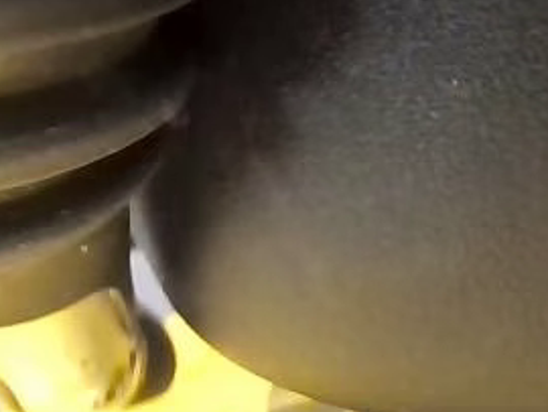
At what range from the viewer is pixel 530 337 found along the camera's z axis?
70mm

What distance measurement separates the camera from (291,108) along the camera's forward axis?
0.231 ft

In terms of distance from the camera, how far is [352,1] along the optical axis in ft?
0.201

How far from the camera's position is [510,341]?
2.78 inches

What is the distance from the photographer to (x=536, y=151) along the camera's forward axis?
0.209ft

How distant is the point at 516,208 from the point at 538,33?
1.9 centimetres

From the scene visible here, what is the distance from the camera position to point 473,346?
0.073 metres

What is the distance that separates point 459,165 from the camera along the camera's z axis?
6.7 cm

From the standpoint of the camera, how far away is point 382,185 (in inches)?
2.72

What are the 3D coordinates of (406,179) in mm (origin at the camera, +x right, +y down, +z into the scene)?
(15, -3, 68)

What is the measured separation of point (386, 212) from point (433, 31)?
2.0 cm

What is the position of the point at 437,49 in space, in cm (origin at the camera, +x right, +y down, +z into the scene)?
(1.7, -1.7, 6.3)

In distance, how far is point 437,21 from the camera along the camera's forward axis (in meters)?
0.062

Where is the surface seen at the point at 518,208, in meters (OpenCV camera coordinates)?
(0.027, 0.000, 0.066)
